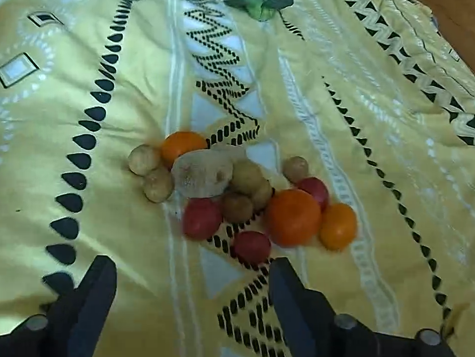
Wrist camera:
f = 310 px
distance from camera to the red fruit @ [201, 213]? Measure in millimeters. Roughly 202 millimeters
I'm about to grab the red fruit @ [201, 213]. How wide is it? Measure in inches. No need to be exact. Roughly 1 inch
